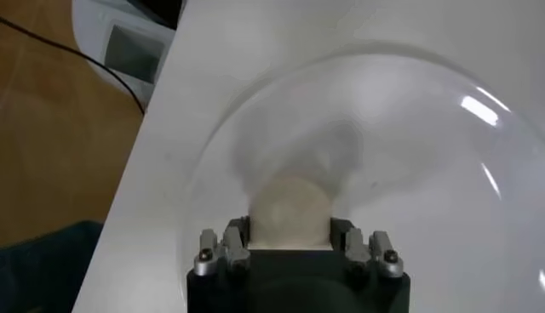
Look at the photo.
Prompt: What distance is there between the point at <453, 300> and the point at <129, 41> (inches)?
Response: About 36.5 in

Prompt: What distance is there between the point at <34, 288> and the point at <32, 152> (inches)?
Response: About 23.9 in

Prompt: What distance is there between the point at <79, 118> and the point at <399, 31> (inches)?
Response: About 46.4 in

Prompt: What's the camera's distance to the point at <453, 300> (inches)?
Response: About 9.5 in

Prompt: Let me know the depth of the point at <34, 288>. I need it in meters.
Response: About 0.704 m

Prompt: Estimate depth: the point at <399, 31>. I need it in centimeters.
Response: About 25.6 cm

